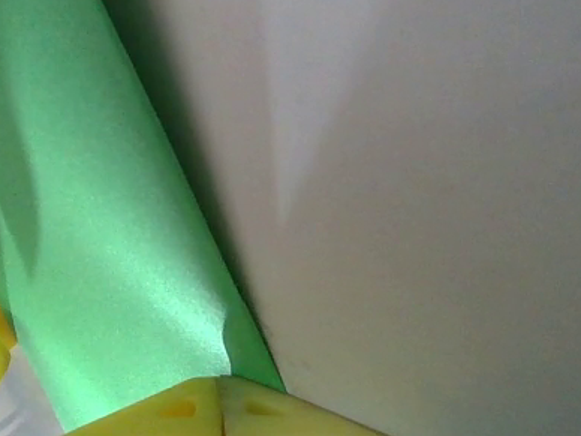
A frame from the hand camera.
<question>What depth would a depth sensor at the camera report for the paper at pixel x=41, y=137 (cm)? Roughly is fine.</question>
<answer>9 centimeters</answer>
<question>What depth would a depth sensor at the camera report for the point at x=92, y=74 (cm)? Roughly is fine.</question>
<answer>7 centimeters</answer>
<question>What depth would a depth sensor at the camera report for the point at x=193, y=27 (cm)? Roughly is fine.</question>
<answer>6 centimeters</answer>
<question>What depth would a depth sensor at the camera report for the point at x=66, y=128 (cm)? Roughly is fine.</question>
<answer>8 centimeters</answer>
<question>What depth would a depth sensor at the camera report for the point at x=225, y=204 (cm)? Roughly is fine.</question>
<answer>7 centimeters</answer>
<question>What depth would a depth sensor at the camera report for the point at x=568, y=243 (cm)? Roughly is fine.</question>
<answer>5 centimeters</answer>
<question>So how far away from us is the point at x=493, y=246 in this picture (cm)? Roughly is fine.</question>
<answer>5 centimeters</answer>
